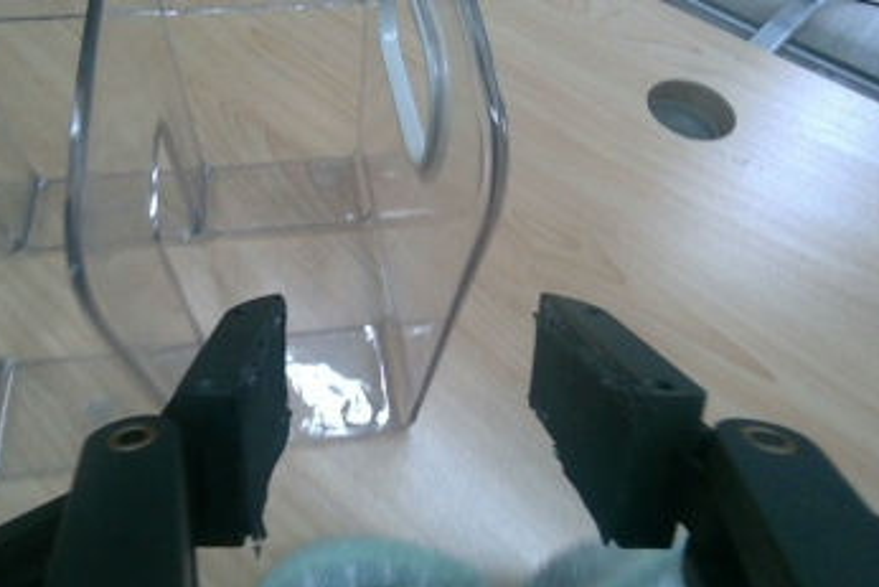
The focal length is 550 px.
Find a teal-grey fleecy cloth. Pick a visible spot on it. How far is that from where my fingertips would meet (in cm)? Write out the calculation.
Where the fingertips would meet: at (406, 336), depth ≈ 11.2 cm
Teal-grey fleecy cloth: at (354, 573), depth ≈ 17.6 cm
Ahead = object depth - fingertip depth = 17.6 - 11.2 = 6.4 cm
Right of the fingertips ≈ -1.1 cm
Down from the fingertips ≈ 8.0 cm
Straight-line distance = √(ahead² + right² + down²) = √(6.4² + (-1.1)² + 8.0²) = 10.3 cm
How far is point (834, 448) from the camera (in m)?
0.218
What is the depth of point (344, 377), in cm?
22.5
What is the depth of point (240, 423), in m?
0.068
